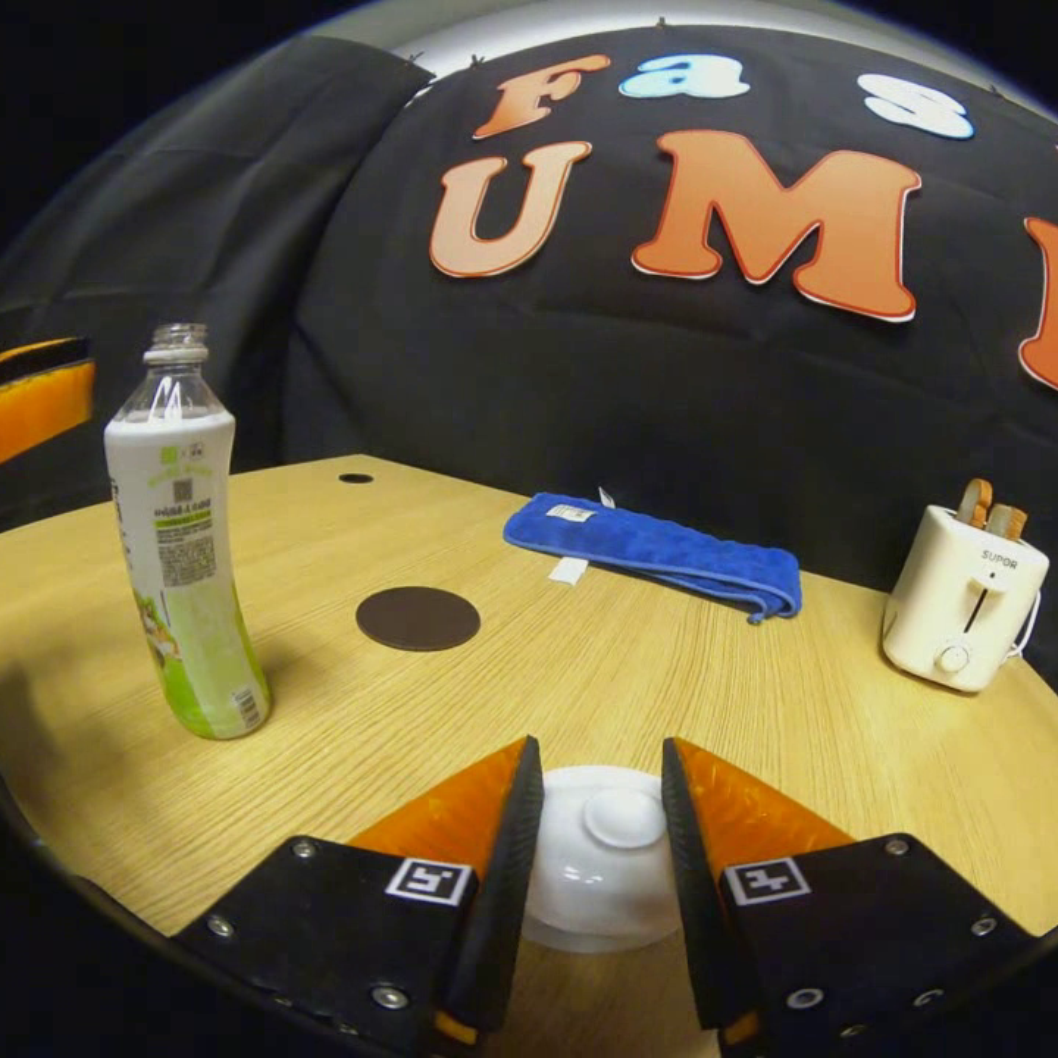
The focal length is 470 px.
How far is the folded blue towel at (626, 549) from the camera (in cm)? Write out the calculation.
True span ≈ 32.1 cm
Edges: (509, 520), (801, 594)
Span in the image = √((801 - 509)² + (594 - 520)²) = 301 px
Distance from the camera = focal length × true span / span in the image = 470 × 32.1 / 301 = 50.1 cm
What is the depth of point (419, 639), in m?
0.288
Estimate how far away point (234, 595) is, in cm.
16.0
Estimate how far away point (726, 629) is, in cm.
38.1
